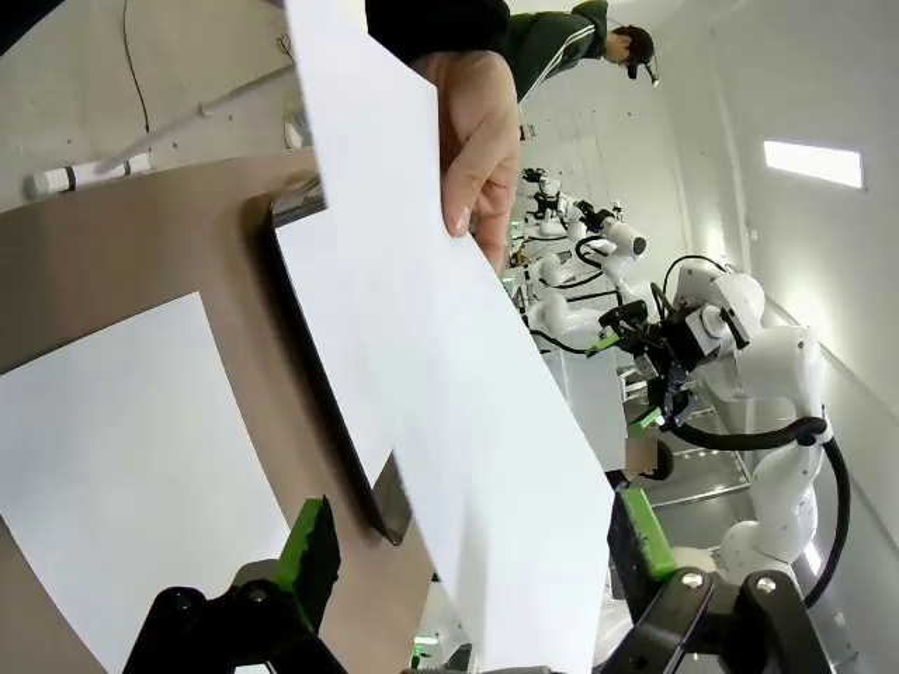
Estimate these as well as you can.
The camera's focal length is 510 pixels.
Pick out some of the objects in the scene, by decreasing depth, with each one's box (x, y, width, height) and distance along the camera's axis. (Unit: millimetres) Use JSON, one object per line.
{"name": "white cylindrical tube", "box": [25, 153, 127, 46], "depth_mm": 1034}
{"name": "black clipboard", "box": [261, 178, 151, 368], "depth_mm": 566}

